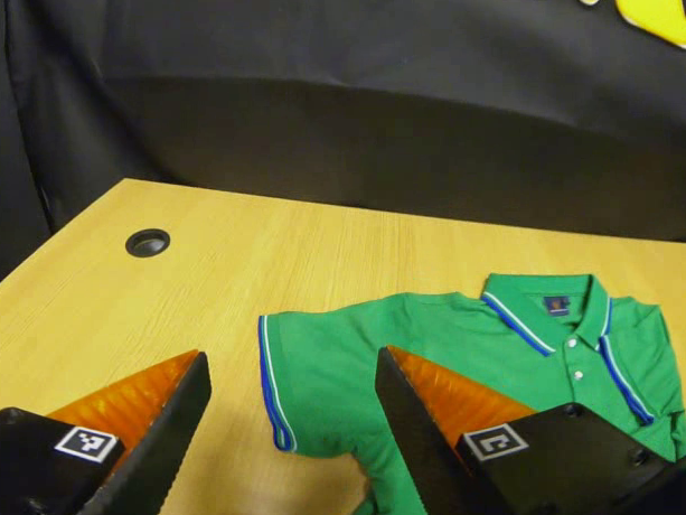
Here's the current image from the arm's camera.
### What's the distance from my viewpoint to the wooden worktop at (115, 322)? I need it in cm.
26.2 centimeters, roughly.

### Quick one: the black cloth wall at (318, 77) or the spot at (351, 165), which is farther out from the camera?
The spot at (351, 165) lies farther out.

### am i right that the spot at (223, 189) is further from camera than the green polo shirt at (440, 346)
Yes

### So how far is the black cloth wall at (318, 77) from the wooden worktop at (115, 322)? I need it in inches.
That's roughly 13.7 inches.

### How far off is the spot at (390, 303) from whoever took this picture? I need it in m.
Estimated at 0.320 meters.

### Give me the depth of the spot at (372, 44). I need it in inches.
It's about 12.3 inches away.

